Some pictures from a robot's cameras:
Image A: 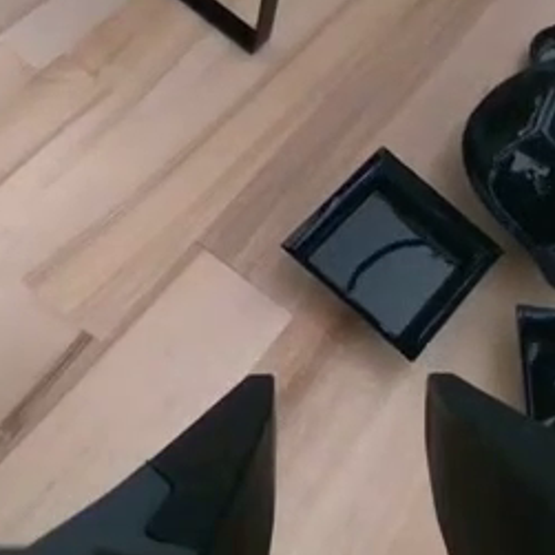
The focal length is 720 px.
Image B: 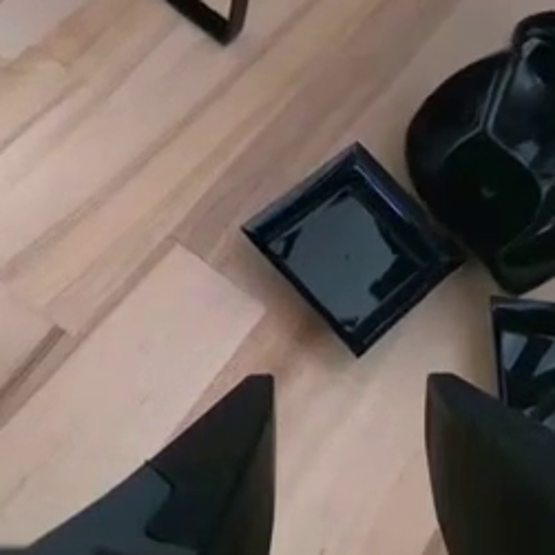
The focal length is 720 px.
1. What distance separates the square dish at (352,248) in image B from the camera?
271mm
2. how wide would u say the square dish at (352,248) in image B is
62mm
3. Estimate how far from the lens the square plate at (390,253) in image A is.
272mm
